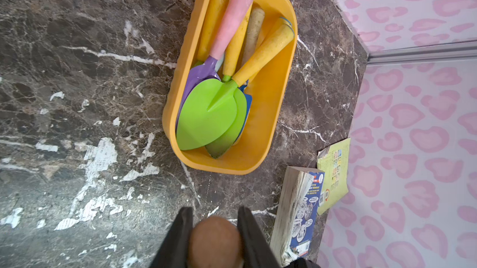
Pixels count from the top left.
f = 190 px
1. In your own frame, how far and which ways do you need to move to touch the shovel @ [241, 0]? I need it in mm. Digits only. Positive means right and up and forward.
31, 94, 187
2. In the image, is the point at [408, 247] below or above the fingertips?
below
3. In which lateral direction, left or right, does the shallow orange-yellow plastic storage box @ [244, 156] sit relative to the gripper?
right
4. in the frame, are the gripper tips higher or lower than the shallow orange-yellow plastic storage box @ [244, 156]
lower
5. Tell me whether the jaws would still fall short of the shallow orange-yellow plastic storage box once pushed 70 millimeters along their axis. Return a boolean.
true
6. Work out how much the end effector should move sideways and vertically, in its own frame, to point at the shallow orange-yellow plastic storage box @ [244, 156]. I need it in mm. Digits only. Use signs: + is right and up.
46, -106
